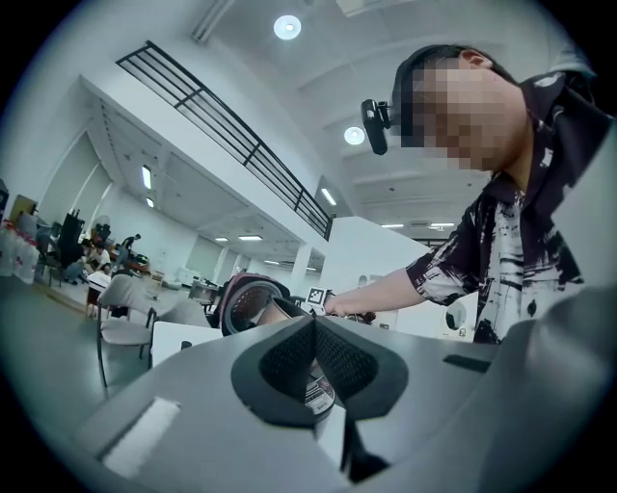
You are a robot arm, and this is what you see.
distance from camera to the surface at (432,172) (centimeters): 426
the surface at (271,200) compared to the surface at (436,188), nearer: surface at (271,200)
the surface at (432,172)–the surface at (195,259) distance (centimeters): 1056
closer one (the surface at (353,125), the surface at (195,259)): surface at (353,125)
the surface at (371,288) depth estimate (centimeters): 44
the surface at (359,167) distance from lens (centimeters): 531
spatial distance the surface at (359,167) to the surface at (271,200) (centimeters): 442
